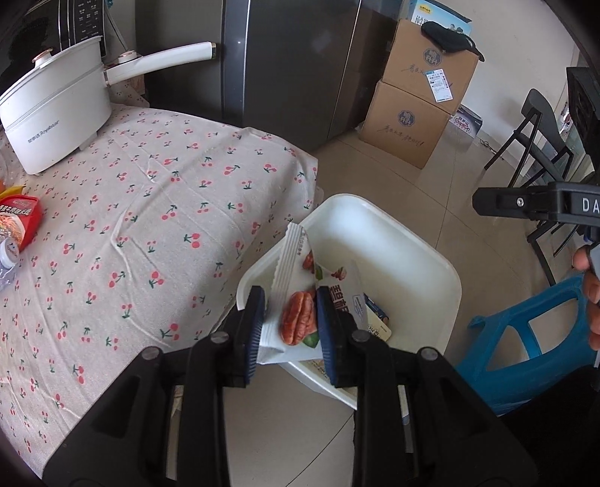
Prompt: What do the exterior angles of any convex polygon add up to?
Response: 360 degrees

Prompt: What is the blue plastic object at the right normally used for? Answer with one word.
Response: Sitting

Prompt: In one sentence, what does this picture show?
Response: A gripper is holding a small white packet above a white bin beside a table covered with a cherry-print cloth.

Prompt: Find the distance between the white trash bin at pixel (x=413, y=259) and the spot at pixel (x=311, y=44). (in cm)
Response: 50.5 cm

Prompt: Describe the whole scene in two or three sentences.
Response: A black gripper holds a white snack packet with a nut pictured on it over a white plastic bin. To the left is a table with a cherry-patterned cloth and a white electric pot on it. Cardboard boxes, a dark folding chair and a blue plastic stool stand on the tiled floor around it.

